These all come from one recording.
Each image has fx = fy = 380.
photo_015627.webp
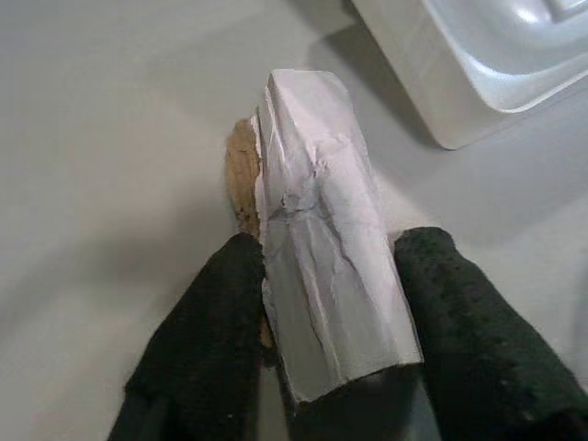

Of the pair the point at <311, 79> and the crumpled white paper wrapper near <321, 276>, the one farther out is the point at <311, 79>.
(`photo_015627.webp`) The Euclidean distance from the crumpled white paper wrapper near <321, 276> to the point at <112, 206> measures 3.0 in.
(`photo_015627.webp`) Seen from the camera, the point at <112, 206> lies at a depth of 4.7 in.
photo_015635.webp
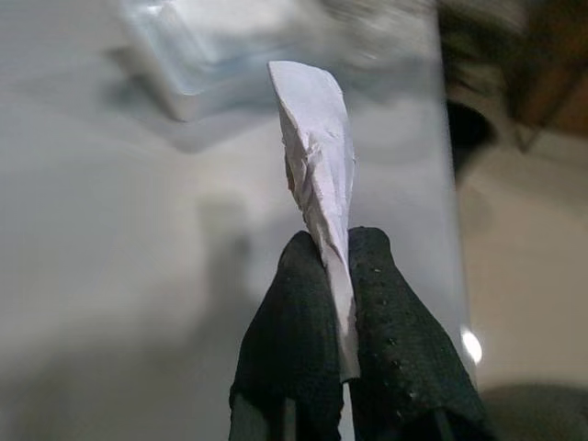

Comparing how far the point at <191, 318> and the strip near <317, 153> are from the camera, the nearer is the strip near <317, 153>.
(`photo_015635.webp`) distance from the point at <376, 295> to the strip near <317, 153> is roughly 1.5 in
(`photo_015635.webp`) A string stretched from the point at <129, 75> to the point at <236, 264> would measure 6.7 in.
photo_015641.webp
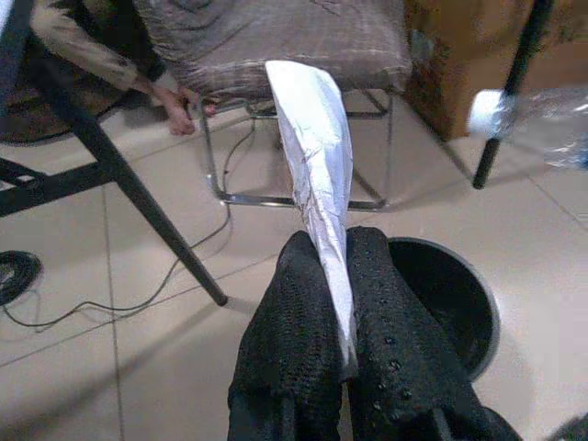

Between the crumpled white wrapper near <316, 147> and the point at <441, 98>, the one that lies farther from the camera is the point at <441, 98>.
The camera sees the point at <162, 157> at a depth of 43.2 in.
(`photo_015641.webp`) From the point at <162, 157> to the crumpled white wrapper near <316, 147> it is 43.4 in.
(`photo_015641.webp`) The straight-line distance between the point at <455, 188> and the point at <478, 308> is 17.8 in.
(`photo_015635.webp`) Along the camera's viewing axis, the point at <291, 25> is 10.4 in out.
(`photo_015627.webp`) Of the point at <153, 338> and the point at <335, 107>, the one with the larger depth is the point at <335, 107>.
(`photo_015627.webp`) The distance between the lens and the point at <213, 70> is 5.5 in.
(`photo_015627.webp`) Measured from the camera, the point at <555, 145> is 4.2 in away.
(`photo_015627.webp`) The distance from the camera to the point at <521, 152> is 4.1 in.
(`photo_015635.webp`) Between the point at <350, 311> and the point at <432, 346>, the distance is 0.6 in.
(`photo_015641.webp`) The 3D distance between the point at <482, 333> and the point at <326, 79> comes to 20.8 in.
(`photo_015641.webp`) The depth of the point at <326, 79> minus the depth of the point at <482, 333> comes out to -16.5 in.
